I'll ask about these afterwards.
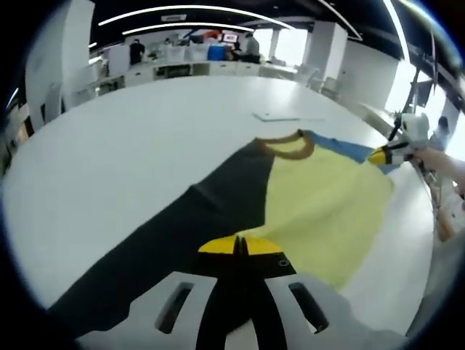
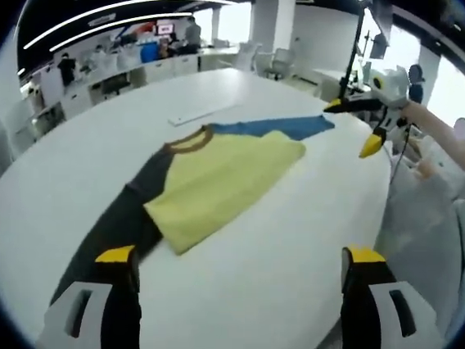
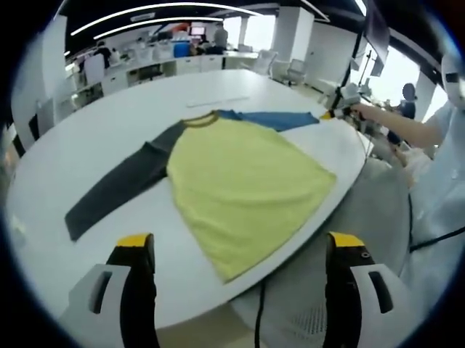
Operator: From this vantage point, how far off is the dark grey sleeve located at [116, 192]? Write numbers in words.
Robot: Ten inches.
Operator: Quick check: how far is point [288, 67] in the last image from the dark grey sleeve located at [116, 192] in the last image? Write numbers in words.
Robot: One hundred sixty inches.
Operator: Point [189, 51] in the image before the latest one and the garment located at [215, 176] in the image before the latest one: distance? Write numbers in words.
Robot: One hundred two inches.
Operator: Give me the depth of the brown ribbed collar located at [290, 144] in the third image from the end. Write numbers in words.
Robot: Eleven inches.
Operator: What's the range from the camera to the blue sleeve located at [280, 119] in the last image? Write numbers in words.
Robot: Twenty-two inches.
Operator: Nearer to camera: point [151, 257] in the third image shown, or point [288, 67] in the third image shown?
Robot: Point [151, 257] in the third image shown.
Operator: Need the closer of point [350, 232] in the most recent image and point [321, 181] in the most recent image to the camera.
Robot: Point [350, 232] in the most recent image.
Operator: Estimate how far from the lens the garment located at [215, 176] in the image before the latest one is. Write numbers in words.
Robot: Thirteen inches.
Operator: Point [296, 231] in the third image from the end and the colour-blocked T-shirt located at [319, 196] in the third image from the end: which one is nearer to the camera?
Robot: Point [296, 231] in the third image from the end.
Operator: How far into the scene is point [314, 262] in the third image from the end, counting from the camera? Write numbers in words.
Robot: Five inches.
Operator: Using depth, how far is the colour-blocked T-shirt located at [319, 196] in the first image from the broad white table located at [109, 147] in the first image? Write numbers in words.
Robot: Fourteen inches.
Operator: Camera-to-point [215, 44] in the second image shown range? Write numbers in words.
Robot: One hundred forty-three inches.
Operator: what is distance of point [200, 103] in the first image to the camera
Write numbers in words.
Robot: Fifteen inches.
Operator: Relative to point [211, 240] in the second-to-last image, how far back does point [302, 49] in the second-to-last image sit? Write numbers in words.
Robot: One hundred thirty-four inches.
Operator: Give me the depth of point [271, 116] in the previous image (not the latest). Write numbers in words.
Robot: Twenty-two inches.
